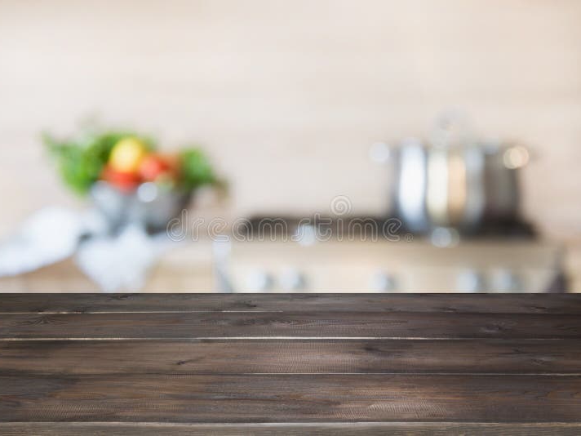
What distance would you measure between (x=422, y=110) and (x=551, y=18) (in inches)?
18.1

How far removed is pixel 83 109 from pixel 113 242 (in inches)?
22.6

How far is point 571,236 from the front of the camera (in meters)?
1.74

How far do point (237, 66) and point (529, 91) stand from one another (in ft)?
2.90

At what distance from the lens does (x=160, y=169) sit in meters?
1.74

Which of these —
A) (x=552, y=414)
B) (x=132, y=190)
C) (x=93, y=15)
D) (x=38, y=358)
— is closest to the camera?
(x=552, y=414)

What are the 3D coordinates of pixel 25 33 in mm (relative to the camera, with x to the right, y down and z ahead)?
(-811, -564, 1976)

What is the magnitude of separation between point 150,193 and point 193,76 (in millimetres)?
473

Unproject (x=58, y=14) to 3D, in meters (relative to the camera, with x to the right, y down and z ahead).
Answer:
(-0.71, -0.62, 1.96)

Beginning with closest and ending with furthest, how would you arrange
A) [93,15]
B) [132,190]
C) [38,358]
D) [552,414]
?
[552,414] < [38,358] < [132,190] < [93,15]

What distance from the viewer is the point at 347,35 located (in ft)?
6.32

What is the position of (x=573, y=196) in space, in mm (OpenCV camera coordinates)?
(858, -66, 1959)

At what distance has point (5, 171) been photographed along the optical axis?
2.02 meters

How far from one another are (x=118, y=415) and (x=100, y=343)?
0.13 meters

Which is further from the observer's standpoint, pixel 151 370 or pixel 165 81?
pixel 165 81

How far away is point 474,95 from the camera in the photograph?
194cm

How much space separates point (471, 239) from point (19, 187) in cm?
137

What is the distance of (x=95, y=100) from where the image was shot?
1.97m

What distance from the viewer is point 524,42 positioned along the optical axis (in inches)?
75.5

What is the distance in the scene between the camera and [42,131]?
1.98 meters

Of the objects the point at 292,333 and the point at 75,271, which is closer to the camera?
the point at 292,333

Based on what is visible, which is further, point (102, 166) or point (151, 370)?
point (102, 166)

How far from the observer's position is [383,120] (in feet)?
6.40
